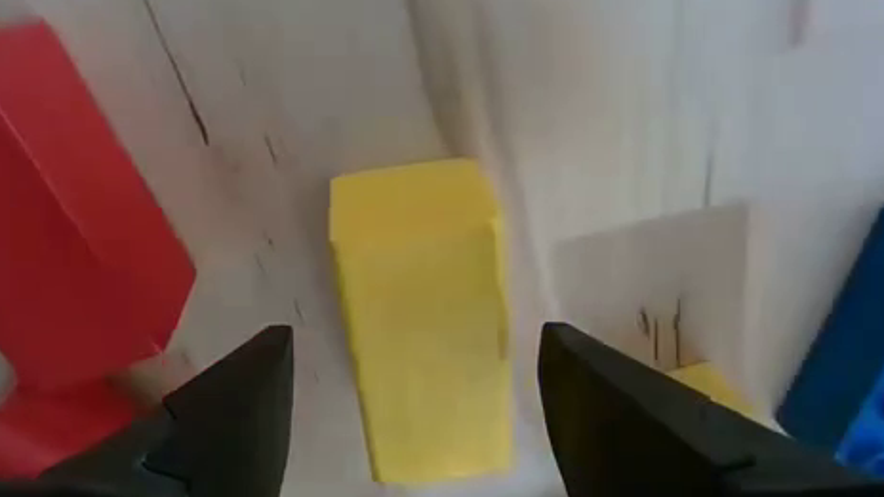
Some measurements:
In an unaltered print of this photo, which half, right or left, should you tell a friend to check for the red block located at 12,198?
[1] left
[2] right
[1]
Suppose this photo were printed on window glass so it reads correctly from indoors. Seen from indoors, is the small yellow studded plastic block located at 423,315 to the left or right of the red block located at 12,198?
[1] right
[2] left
[1]
